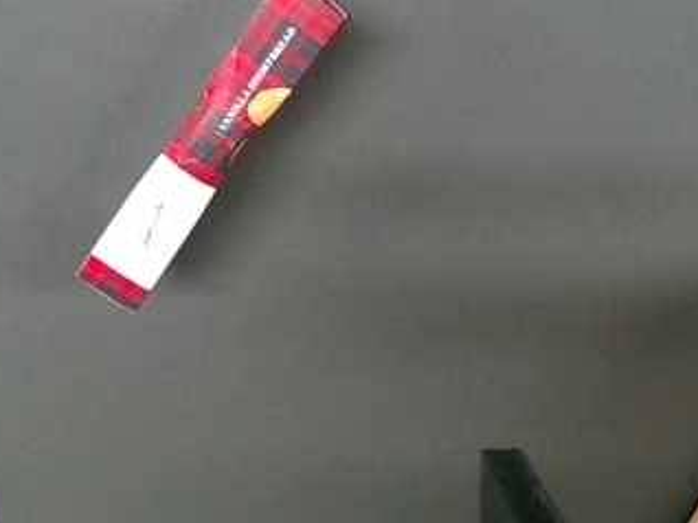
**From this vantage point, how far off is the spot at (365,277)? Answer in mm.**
Roughly 586 mm

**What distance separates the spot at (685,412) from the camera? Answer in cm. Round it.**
Roughly 64 cm

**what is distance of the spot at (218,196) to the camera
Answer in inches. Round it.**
Roughly 22 in

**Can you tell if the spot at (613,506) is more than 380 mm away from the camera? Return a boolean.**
True

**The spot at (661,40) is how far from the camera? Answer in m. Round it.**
Roughly 0.55 m

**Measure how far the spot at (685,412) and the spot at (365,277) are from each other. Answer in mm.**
Roughly 258 mm

